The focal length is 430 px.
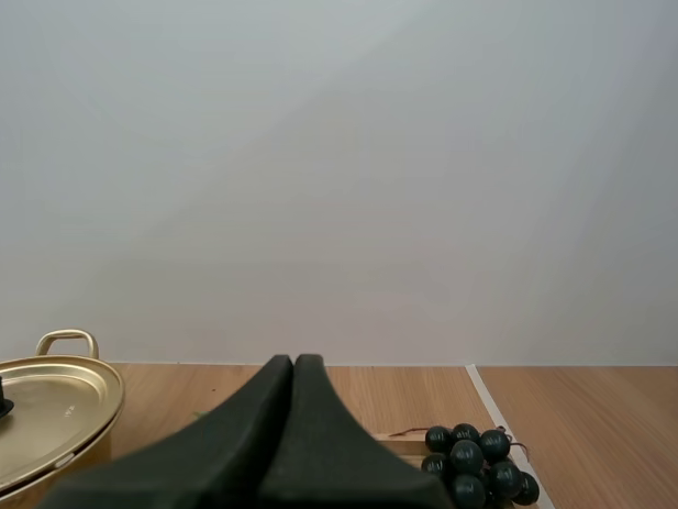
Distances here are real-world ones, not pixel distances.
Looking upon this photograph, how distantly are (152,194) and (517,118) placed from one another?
0.391 meters

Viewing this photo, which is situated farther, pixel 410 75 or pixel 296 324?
pixel 296 324

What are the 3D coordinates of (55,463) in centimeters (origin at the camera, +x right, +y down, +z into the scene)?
(-17.2, 12.7, 25.8)

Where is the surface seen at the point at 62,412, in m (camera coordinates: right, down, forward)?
(-0.199, 0.114, 0.305)

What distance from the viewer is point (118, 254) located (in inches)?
18.75

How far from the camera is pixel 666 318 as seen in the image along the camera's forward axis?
0.483 meters

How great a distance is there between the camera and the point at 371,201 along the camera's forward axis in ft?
1.500

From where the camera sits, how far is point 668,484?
0.328 metres

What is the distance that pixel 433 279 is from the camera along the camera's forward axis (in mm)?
477

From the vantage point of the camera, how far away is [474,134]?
1.439ft

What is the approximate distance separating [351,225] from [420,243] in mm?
79

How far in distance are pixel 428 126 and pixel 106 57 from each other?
329 millimetres

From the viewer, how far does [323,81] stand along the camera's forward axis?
42.8 centimetres

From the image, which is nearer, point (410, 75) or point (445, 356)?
point (410, 75)

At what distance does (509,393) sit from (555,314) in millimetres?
110

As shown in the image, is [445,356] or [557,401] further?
[445,356]

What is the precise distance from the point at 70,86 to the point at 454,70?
38.6 cm

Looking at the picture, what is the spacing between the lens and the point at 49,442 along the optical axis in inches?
10.93

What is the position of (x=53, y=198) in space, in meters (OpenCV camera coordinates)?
(-0.308, -0.061, 0.460)

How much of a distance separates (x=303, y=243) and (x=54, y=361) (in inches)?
10.02

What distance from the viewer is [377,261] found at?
18.65 inches
